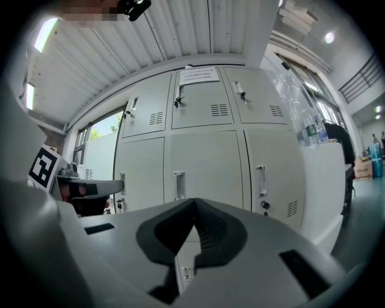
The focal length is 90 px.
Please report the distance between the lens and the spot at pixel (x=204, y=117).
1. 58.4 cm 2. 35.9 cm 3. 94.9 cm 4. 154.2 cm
2
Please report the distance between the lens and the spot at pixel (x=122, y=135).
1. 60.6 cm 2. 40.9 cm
2
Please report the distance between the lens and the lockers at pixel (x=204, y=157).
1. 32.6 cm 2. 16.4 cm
1
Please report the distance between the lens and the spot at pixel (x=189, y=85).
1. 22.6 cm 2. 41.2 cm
2
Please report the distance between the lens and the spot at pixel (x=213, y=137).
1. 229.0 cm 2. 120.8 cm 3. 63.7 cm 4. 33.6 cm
4
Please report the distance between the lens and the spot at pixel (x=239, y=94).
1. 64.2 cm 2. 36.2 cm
2
